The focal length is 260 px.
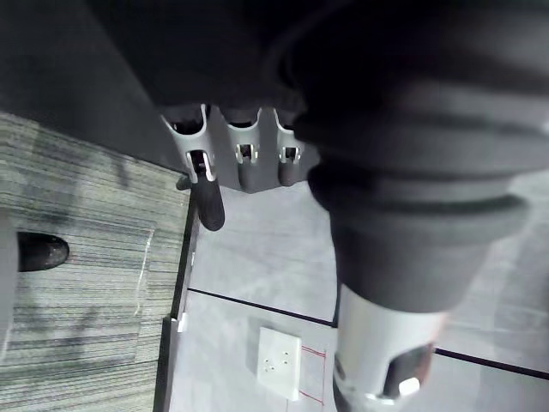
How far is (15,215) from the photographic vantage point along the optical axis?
454 millimetres

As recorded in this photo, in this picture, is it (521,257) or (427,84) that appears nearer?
(427,84)

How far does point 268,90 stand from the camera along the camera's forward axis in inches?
2.99

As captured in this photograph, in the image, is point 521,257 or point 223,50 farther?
point 521,257

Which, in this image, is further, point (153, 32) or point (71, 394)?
point (71, 394)

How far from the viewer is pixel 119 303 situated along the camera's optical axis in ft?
1.89

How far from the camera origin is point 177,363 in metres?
0.60

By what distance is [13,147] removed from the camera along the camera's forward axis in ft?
1.49

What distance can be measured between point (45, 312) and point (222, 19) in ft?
2.11

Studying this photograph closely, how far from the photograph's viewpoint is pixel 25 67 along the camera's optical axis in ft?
0.40

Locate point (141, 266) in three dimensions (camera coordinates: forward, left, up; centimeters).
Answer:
(60.7, 32.7, -11.7)

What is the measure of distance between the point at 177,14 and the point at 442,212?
8.3 cm

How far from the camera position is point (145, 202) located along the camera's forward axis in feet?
2.02

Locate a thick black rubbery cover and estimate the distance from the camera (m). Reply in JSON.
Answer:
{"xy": [412, 154], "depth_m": 0.050}

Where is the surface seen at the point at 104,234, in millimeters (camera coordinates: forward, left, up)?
(555, 377, -39)

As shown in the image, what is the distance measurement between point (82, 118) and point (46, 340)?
21.67 inches

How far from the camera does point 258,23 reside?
0.06 m

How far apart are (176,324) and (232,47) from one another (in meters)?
0.68
